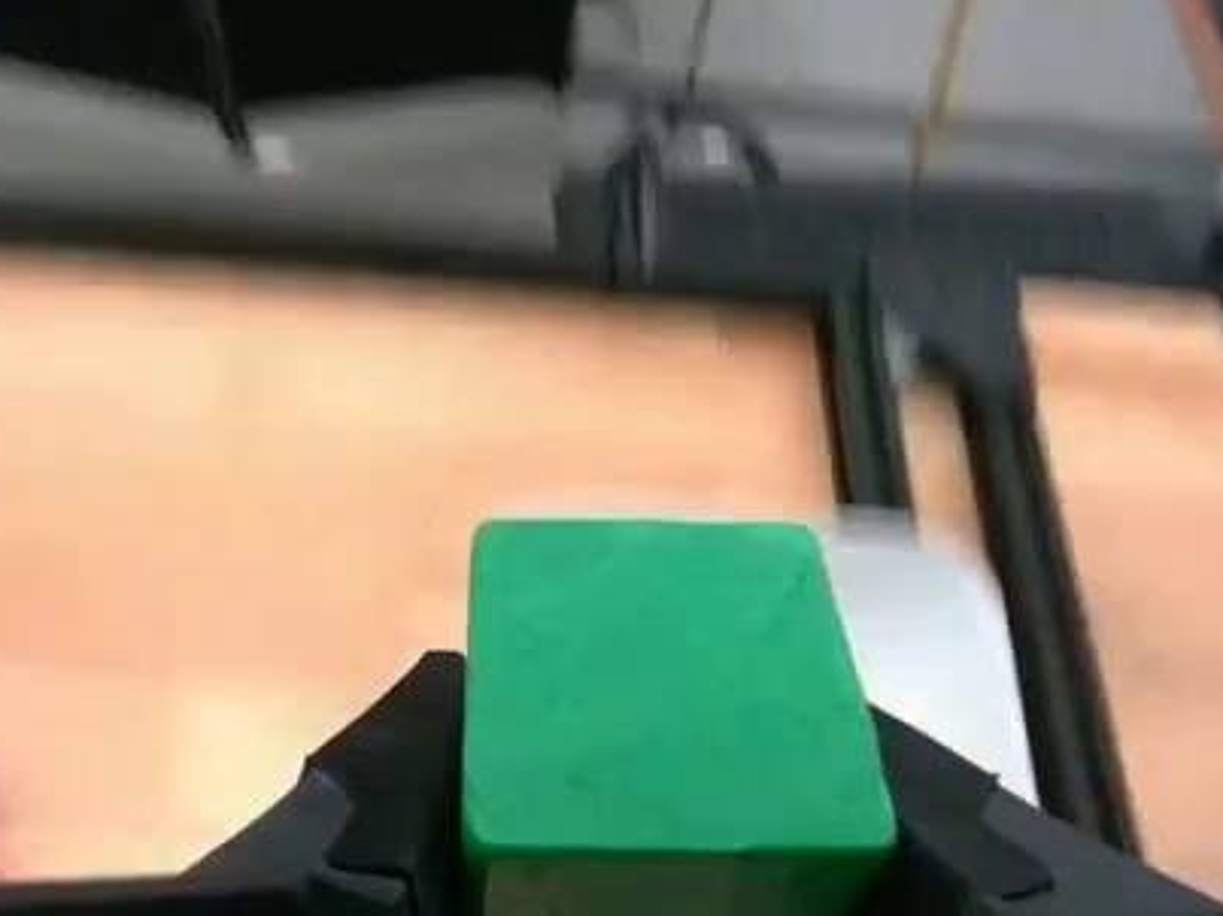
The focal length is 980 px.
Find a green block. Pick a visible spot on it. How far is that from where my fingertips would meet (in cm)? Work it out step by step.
Where the fingertips would meet: pixel (641, 685), depth: about 10.9 cm
Green block: pixel (678, 820), depth: about 6.9 cm
Forward = object depth - fingertip depth = 6.9 - 10.9 = -4.0 cm
Right of the fingertips: about -0.1 cm
Down from the fingertips: about 0.3 cm
Straight-line distance = sqrt(forward^2 + right^2 + down^2) = sqrt((-4.0)^2 + (-0.1)^2 + 0.3^2) = 4.0 cm
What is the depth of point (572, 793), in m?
0.070
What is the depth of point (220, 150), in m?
1.515
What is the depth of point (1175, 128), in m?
1.796
